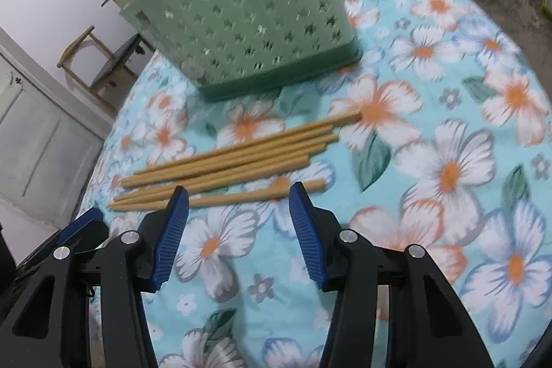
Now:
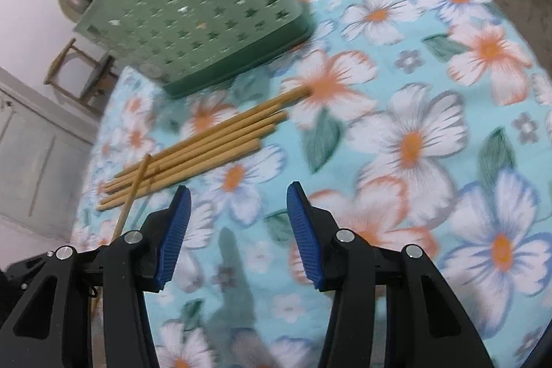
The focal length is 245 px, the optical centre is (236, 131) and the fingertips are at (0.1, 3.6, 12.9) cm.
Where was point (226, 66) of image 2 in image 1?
[272, 77]
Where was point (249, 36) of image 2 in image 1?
[302, 51]
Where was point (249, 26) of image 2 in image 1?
[305, 42]
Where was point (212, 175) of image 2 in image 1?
[256, 185]
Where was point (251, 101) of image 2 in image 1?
[299, 116]
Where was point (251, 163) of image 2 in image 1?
[299, 177]
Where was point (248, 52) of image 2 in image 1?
[298, 66]
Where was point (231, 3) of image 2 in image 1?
[294, 16]
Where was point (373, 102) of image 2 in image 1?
[418, 132]
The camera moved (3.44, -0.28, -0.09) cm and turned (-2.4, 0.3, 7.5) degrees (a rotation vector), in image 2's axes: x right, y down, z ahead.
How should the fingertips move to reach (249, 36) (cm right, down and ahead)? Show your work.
In image 1: (302, 51)
Lens distortion: too large to triangulate
Depth: about 19.1 cm
Right of the camera: about 1.0 cm
Down from the camera: about -7.8 cm
From the fingertips = (right, down, depth) - fingertips = (1.0, -7.8, 19.1) - (0.1, 3.6, 12.9) = (0.9, -11.4, 6.2) cm
Is that point where the fingertips would close? no
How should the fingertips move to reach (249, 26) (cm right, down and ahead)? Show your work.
In image 1: (305, 42)
Lens distortion: too large to triangulate
Depth: about 18.2 cm
Right of the camera: about 1.0 cm
Down from the camera: about -8.3 cm
From the fingertips = (right, down, depth) - fingertips = (1.0, -8.3, 18.2) - (0.1, 3.6, 12.9) = (0.9, -11.9, 5.3) cm
Is that point where the fingertips would close? no
